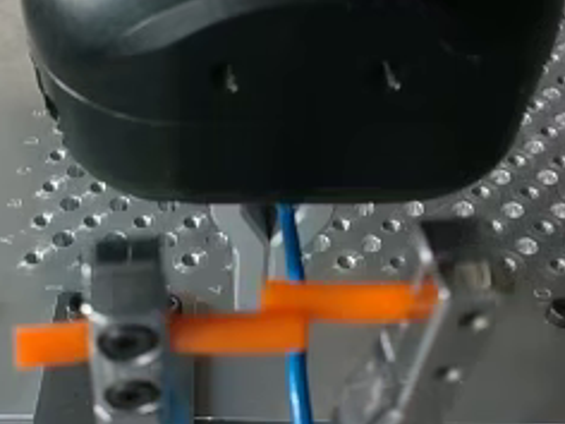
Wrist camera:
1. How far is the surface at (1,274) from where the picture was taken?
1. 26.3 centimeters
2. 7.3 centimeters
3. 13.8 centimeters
1
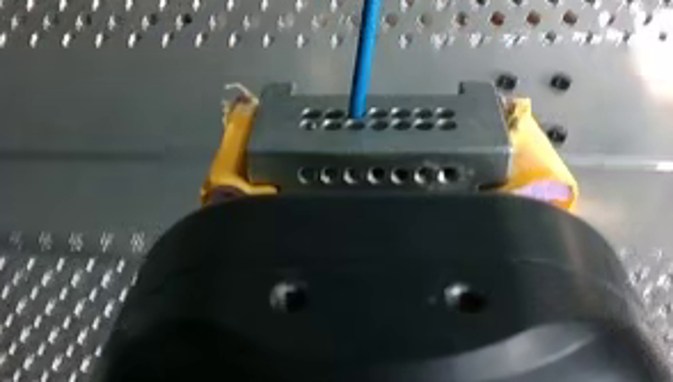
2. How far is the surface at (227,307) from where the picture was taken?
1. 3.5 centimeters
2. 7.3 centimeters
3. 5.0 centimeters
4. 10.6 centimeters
2
